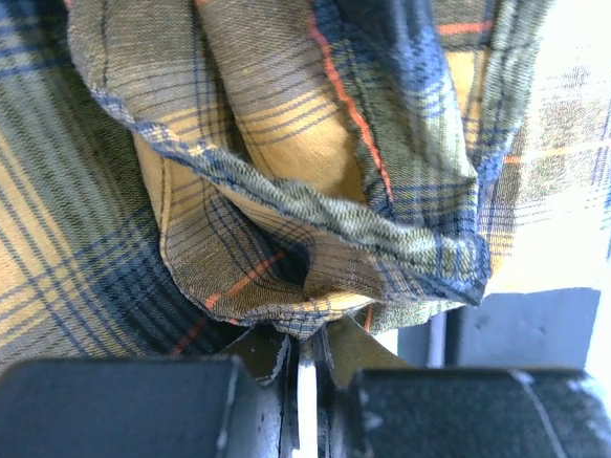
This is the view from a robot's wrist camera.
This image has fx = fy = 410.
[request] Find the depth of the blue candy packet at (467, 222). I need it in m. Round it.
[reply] I don't see the blue candy packet anywhere in the frame.
[request] Let me check the distance from the spot at (501, 343) to the spot at (292, 101). I need it in m. Round it.
[reply] ~0.19 m
[request] Point to the plaid shirt, then give the depth in m.
[reply] (285, 193), 0.08 m
